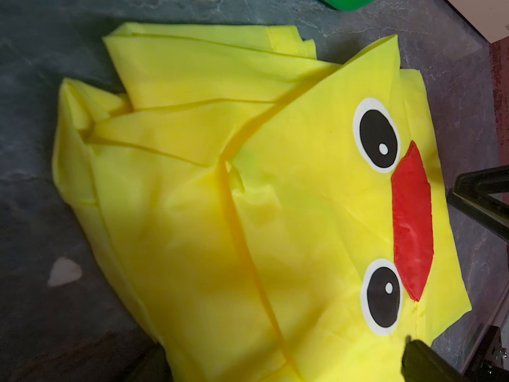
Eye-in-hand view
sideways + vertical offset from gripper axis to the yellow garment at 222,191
2.6 centimetres to the left, 5.2 centimetres up
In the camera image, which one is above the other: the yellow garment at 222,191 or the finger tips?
the yellow garment at 222,191
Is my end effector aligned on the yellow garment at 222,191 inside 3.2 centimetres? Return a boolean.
false
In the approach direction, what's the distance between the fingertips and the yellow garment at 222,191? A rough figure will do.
1 inch
